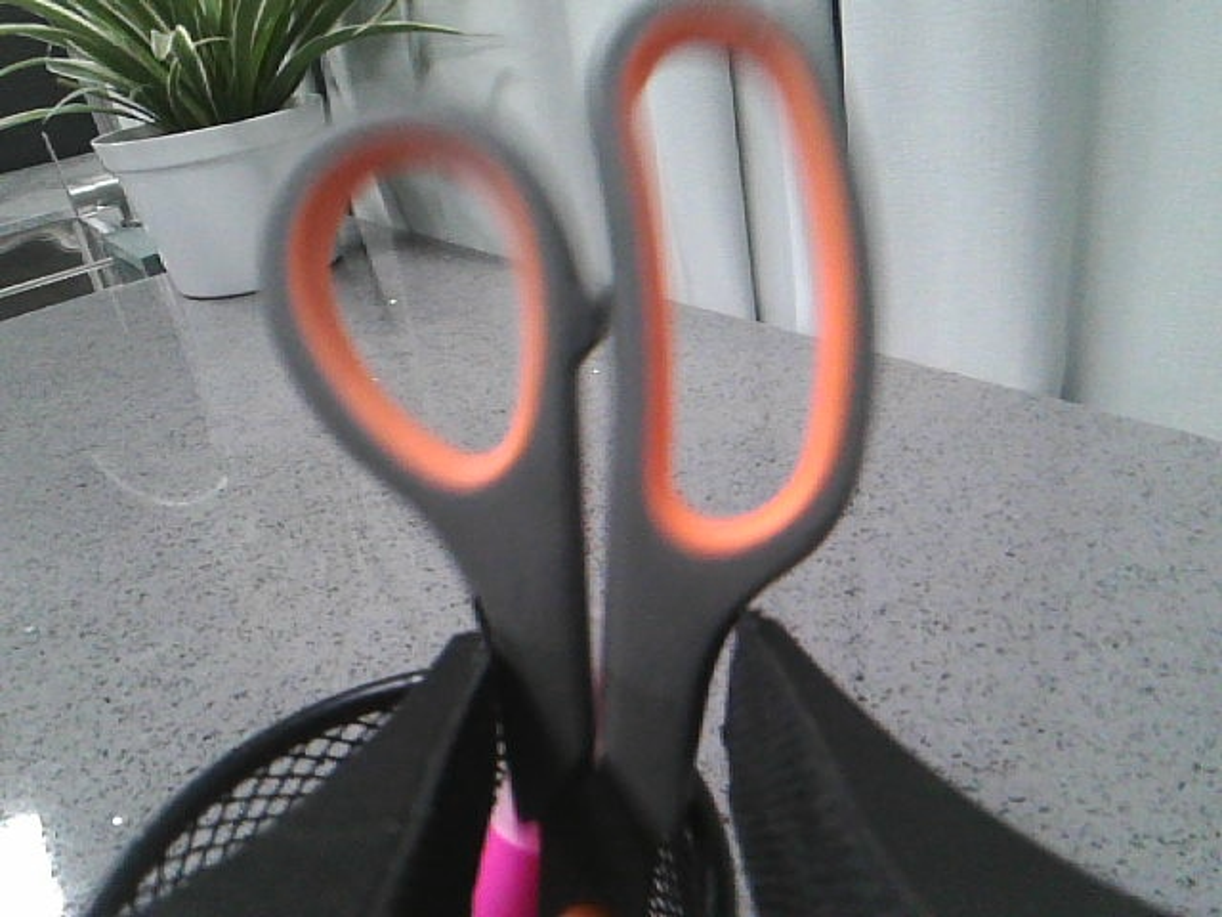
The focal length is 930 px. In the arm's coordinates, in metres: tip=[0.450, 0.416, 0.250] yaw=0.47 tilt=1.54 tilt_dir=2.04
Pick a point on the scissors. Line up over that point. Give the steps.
Scissors: pixel (604, 749)
Spot straight below the gripper: (623, 692)
Error right in the picture: about -0.001 m
Error up in the picture: about -0.014 m
Picture right, in the arm's axes = (cos(yaw), sin(yaw)) = (cos(0.47), sin(0.47)) = (0.892, 0.453)
Picture up, in the arm's axes = (-sin(yaw), cos(yaw)) = (-0.453, 0.892)
Move = error right * picture right + error up * picture up = -0.001 * (0.892, 0.453) + (-0.014) * (-0.453, 0.892) = (0.005, -0.013) m
New position = tip + move = (0.450, 0.416) + (0.005, -0.013) = (0.455, 0.403) m
Distance to move = sqrt(0.005^2 + (-0.013)^2) = 0.014 m
Lined up to begin with (within 0.02 m)? 0.014 < 0.02, so yes
